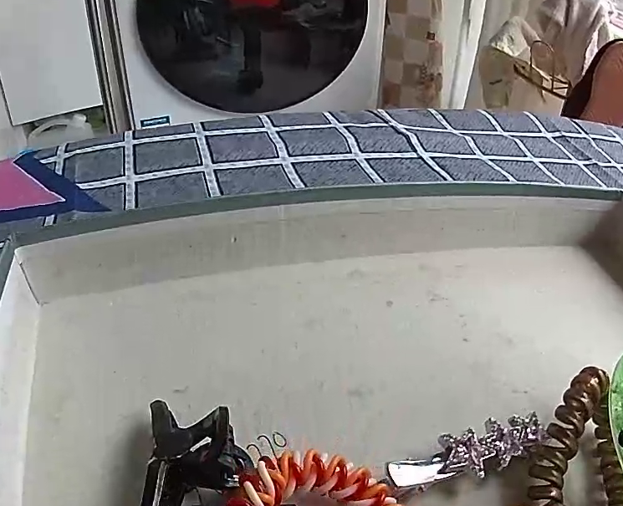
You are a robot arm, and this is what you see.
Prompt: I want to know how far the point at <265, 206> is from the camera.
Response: Around 0.193 metres.

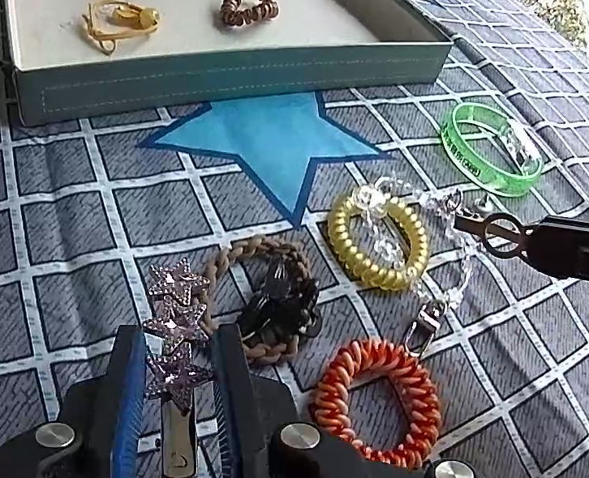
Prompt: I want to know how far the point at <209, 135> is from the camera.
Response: Around 0.254 metres.

